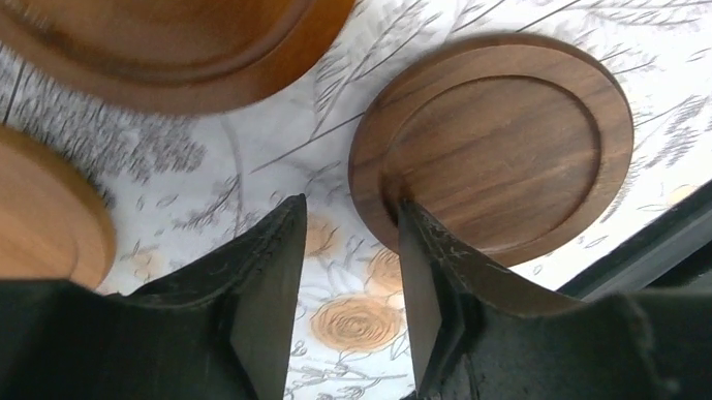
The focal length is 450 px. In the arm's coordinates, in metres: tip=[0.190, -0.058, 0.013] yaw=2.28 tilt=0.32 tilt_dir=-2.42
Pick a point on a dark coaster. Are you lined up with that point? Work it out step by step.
Dark coaster: at (491, 147)
Spot straight below the gripper: (351, 206)
Gap right in the image ≈ 0.044 m
Gap up in the image ≈ 0.024 m
Image right, in the arm's axes = (cos(yaw), sin(yaw)) = (cos(2.28), sin(2.28)) = (-0.651, 0.759)
Image up, in the arm's axes = (-sin(yaw), cos(yaw)) = (-0.759, -0.651)
Move = gap right * image right + gap up * image up = 0.044 * (-0.651, 0.759) + 0.024 * (-0.759, -0.651) = (-0.047, 0.018) m
Target = tip + move = (0.190, -0.058) + (-0.047, 0.018) = (0.143, -0.040) m
Distance to move = sqrt((-0.047)^2 + 0.018^2) = 0.050 m
Lined up (within 0.02 m)? 0.050 >= 0.02, so no
